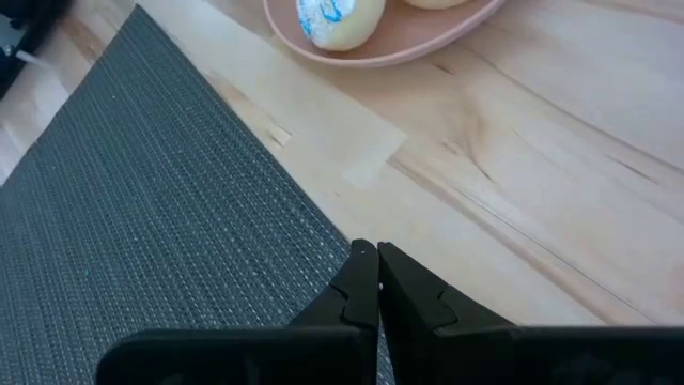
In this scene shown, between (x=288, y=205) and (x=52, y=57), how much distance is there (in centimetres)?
44.4

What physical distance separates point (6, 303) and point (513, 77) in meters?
0.49

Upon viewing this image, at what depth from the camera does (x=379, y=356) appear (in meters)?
0.18

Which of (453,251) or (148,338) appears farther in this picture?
(453,251)

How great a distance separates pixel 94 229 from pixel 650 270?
39.5 cm

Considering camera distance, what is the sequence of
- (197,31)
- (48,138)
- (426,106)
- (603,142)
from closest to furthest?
1. (603,142)
2. (426,106)
3. (197,31)
4. (48,138)

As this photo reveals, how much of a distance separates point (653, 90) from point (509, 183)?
0.249ft

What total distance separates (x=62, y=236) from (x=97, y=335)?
0.386 ft

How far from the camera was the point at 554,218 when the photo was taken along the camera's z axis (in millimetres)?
165

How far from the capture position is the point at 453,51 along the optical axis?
20.8 centimetres

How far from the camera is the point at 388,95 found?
0.22 m

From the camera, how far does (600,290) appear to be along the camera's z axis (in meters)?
0.15

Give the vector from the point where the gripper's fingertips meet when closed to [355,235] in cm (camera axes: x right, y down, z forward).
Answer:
(-0.4, 0.6, 9.7)

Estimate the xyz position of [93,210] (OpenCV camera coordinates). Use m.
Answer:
(-0.234, 0.014, 0.321)

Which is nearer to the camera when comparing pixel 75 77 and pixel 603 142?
pixel 603 142

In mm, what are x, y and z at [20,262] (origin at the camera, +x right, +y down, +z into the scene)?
(-332, 69, 353)

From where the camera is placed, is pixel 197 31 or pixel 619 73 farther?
pixel 197 31

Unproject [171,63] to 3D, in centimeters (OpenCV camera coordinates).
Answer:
(-16.4, -12.5, 32.7)

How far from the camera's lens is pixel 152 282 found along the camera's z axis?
0.871 ft

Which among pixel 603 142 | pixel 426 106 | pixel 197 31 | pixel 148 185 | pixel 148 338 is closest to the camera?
pixel 148 338

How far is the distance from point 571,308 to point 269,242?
0.558ft

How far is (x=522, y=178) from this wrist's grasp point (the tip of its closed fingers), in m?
0.11

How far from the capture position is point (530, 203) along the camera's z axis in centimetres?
17.1

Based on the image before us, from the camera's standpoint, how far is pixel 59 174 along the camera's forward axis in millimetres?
364

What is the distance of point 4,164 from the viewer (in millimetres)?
427

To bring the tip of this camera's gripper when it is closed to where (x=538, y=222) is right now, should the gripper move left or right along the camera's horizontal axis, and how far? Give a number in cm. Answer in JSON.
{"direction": "right", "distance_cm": 8.4}

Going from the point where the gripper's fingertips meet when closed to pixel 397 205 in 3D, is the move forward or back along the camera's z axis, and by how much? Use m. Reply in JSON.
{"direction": "forward", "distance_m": 0.091}
